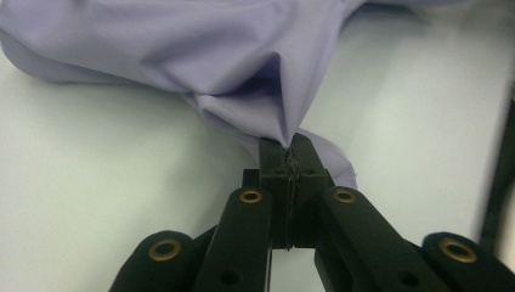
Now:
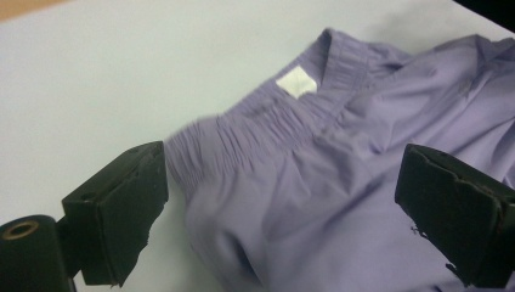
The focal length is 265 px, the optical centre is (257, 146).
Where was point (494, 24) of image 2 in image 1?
out of view
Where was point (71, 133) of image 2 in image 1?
out of view
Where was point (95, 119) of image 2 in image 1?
out of view
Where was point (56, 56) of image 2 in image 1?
out of view
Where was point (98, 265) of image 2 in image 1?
on the gripper
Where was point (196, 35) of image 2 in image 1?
out of view
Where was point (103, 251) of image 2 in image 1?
on the gripper
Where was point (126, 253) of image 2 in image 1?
on the gripper
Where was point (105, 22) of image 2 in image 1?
out of view
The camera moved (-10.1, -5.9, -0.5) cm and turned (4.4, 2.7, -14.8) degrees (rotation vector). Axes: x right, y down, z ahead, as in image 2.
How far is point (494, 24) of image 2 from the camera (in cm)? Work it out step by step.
In image 1: out of view, so can't triangulate
Depth by eye ~ 37.0 cm
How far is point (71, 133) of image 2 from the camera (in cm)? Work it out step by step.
In image 1: out of view, so can't triangulate
Depth by eye ~ 19.6 cm
